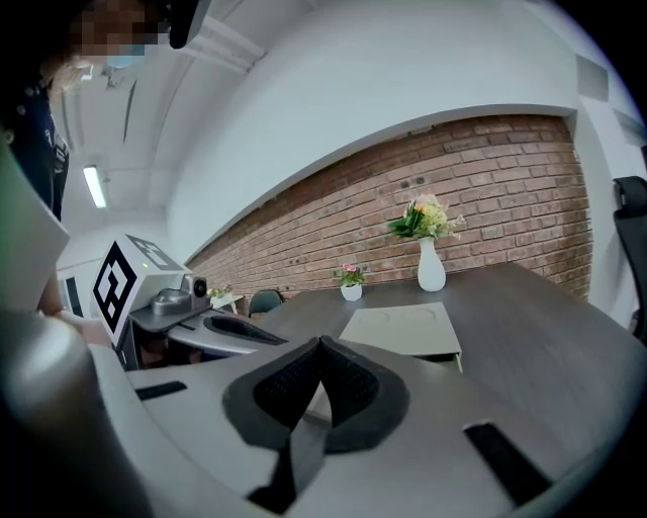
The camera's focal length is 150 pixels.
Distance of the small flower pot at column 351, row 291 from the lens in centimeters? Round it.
64 centimeters
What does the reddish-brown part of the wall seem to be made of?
brick
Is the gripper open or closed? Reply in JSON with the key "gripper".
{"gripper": "closed"}
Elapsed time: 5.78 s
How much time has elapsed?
5.78 s
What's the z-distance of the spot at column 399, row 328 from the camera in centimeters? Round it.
30 centimeters
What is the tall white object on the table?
a vase of flowers
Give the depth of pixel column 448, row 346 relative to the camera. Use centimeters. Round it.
20 centimeters
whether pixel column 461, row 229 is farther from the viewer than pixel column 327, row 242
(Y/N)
N
